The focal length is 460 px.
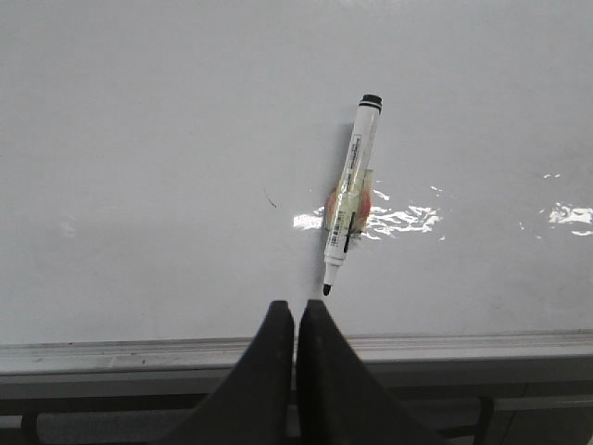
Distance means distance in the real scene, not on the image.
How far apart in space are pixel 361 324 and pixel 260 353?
0.796 feet

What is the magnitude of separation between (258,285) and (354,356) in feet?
0.759

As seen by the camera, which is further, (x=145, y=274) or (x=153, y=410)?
(x=153, y=410)

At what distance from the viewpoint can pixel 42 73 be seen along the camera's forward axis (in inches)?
12.19

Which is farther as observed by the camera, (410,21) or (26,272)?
(410,21)

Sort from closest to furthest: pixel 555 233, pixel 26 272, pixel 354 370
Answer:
pixel 354 370 → pixel 26 272 → pixel 555 233

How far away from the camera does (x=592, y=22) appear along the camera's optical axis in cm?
34.8

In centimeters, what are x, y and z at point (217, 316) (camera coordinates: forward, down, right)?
(30.8, 7.6, -5.4)

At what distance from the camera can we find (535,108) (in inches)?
13.31

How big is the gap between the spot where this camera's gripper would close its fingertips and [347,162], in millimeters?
203

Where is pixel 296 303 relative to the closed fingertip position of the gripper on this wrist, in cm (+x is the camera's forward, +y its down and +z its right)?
(19.7, 3.5, 0.0)

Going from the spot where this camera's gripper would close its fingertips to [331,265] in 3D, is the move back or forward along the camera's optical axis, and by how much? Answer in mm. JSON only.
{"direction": "forward", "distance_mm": 185}

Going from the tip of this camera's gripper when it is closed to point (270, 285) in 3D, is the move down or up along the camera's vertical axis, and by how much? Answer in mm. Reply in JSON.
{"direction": "down", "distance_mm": 22}

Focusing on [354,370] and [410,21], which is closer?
[354,370]

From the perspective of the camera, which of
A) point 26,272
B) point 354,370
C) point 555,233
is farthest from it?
point 555,233

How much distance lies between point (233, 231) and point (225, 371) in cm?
9.3

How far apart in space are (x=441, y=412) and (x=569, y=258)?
17.6 cm

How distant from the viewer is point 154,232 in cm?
30.8

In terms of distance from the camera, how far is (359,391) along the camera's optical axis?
75 millimetres

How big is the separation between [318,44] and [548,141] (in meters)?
0.182

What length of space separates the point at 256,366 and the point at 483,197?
0.287 metres

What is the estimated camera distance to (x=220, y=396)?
0.238 ft

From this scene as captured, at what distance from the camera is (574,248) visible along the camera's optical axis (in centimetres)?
33.4

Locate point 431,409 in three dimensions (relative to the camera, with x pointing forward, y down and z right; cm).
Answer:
(40.3, 17.9, 11.7)

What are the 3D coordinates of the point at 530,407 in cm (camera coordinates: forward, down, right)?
(42.3, 18.7, 21.4)

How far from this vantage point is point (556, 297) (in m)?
0.330

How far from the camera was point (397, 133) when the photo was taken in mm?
328
